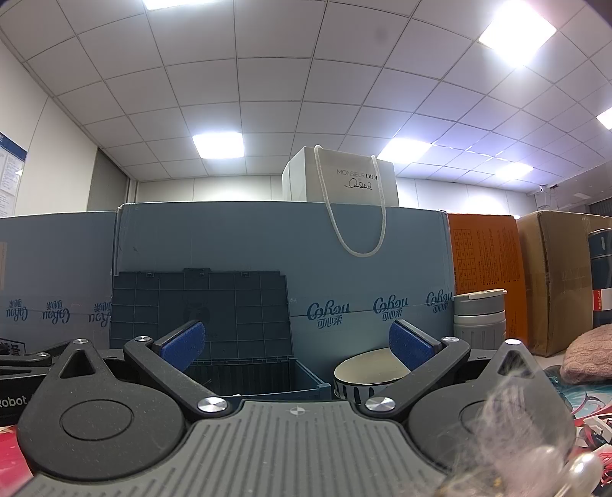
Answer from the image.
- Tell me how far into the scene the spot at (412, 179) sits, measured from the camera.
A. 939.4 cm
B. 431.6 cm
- B
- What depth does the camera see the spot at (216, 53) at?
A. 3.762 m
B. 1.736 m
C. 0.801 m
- B
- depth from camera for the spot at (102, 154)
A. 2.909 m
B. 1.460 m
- A
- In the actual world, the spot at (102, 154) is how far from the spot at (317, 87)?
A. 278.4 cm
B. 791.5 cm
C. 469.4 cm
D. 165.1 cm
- A
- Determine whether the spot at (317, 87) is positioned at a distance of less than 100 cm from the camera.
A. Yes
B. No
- B
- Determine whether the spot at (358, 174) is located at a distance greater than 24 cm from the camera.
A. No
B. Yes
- B
